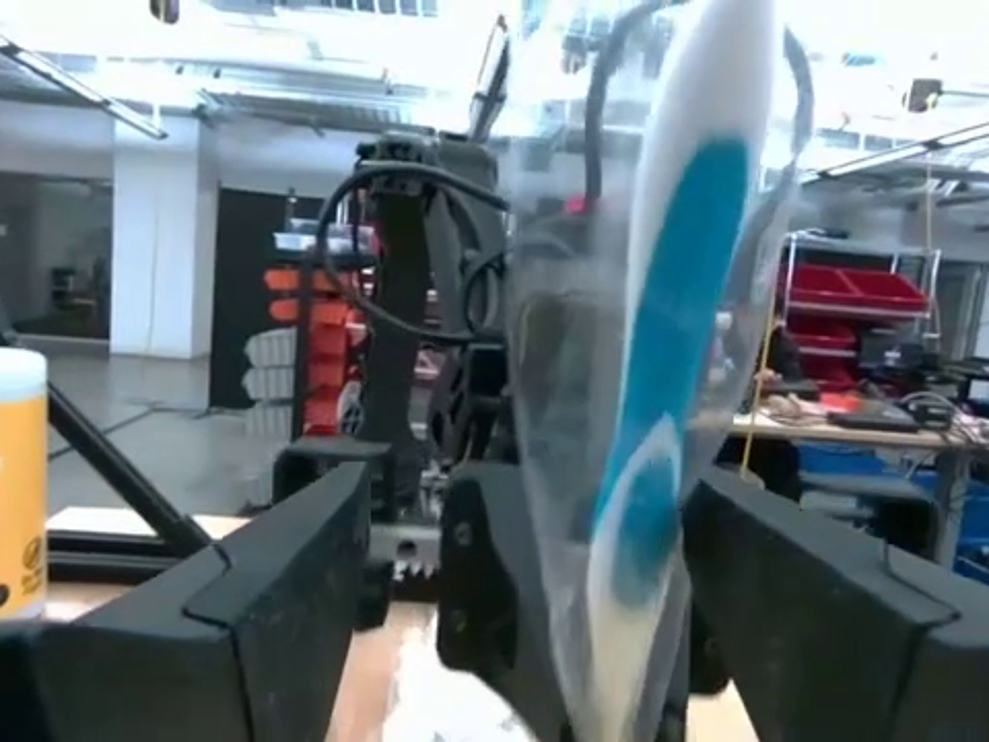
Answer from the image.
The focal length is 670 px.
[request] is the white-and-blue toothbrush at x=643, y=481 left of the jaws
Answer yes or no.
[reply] no
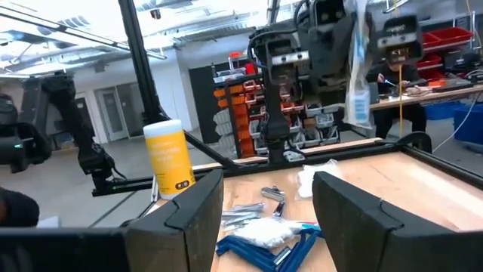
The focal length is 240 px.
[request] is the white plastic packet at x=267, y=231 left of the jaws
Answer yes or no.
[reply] no
